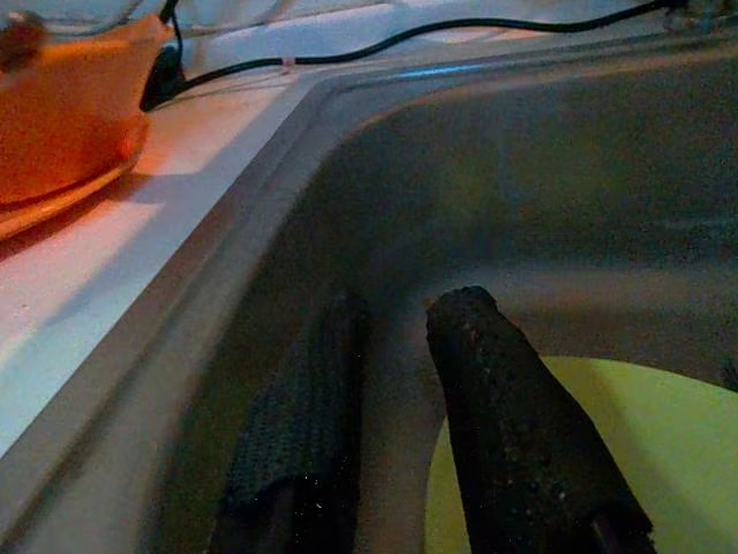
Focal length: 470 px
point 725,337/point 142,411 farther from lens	point 725,337
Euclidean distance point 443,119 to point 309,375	25.3 centimetres
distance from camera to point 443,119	28.9 centimetres
